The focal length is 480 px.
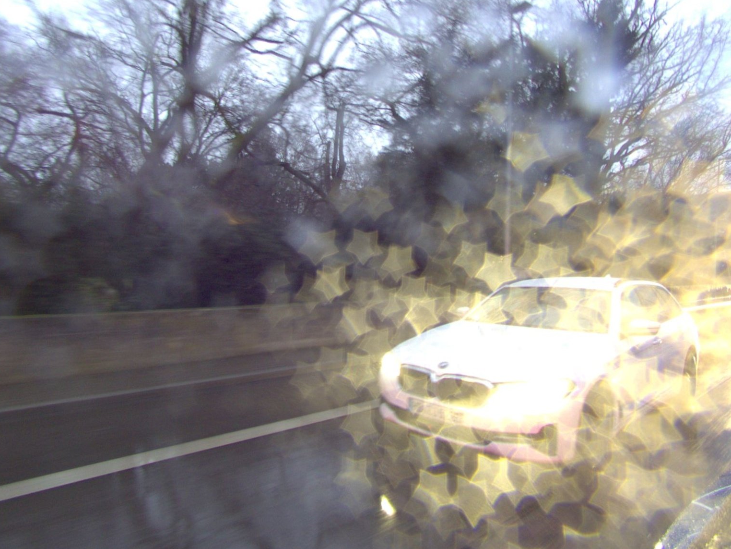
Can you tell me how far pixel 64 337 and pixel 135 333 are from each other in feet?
2.91

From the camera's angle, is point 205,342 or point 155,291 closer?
point 205,342

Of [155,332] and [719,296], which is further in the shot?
[719,296]

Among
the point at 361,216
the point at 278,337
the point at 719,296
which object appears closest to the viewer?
the point at 278,337

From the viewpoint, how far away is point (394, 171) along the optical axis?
12409 millimetres

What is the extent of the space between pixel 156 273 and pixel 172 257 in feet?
1.41

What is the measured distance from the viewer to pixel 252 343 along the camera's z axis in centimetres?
761

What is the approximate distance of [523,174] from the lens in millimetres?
16759

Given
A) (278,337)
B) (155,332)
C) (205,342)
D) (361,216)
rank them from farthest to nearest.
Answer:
(361,216)
(278,337)
(205,342)
(155,332)

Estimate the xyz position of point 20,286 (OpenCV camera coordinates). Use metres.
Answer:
(-5.02, 0.17, 6.54)

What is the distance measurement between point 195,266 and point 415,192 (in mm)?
6997

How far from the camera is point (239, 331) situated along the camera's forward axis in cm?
741

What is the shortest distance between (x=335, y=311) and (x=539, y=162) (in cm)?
1090

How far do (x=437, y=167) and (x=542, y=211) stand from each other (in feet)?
16.7

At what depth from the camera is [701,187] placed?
97.7 ft

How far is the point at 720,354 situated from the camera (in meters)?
7.22

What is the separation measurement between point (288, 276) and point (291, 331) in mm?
1635

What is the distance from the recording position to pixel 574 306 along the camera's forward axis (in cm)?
675

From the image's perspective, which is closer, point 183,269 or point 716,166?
point 183,269

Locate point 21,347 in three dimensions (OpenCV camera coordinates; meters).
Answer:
(-4.09, 0.84, 5.35)

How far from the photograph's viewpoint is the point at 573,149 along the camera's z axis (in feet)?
55.1

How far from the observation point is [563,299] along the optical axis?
6.89 meters

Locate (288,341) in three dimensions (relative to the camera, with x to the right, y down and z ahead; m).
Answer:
(-1.32, 1.12, 8.14)
